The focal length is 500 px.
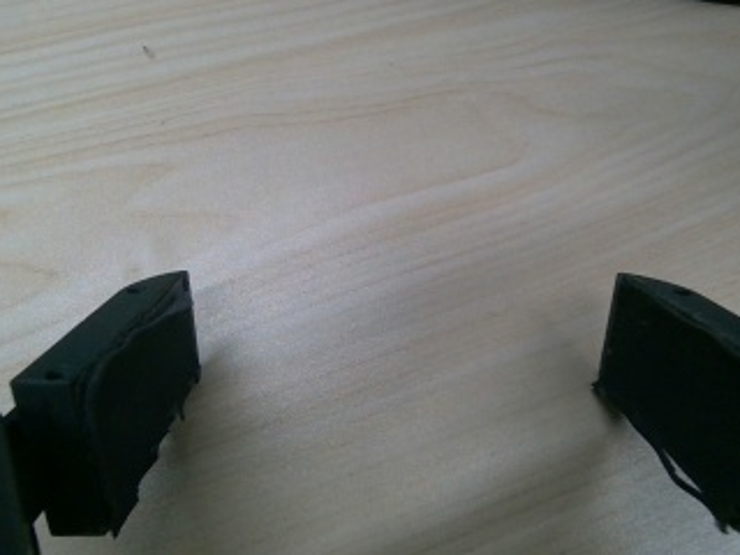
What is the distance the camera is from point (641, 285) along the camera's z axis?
0.084 metres

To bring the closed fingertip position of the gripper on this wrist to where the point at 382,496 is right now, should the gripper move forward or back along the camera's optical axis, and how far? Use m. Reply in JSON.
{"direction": "back", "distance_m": 0.019}

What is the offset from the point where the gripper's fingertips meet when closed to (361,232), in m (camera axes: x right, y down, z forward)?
(-0.009, -0.018, 0.008)

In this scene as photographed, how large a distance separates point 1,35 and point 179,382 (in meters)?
0.143

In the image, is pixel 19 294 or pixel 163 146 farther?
pixel 163 146

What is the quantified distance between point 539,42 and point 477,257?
0.262ft

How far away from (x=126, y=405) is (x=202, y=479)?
0.036 m

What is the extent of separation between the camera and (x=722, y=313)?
7.6 cm

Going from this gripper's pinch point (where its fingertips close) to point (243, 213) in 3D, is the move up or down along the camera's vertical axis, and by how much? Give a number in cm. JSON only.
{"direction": "up", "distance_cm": 2.3}

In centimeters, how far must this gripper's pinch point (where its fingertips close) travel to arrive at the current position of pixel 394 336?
0.7

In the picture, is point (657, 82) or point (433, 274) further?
point (657, 82)

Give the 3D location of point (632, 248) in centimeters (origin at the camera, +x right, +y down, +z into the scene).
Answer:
(6.2, -0.7, 12.0)

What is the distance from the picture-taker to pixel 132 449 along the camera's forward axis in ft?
0.220

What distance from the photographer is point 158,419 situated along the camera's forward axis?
2.93 inches

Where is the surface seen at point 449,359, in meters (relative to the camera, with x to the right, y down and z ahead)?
(0.017, 0.017, 0.107)

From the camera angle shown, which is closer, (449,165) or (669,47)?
(449,165)

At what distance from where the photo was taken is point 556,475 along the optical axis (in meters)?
0.097

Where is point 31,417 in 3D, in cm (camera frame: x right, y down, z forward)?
(-4.1, 1.7, 5.9)

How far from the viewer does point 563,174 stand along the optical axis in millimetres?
130

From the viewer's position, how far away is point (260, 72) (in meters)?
0.146

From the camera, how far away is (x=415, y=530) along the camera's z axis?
92mm

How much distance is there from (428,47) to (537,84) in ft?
0.112

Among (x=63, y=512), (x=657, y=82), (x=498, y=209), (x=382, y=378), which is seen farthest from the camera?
(x=657, y=82)

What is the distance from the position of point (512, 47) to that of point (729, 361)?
118 mm

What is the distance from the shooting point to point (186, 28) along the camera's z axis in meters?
0.155

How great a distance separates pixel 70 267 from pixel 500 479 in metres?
0.106

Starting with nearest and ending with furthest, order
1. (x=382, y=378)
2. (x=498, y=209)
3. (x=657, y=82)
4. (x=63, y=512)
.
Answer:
1. (x=63, y=512)
2. (x=382, y=378)
3. (x=498, y=209)
4. (x=657, y=82)
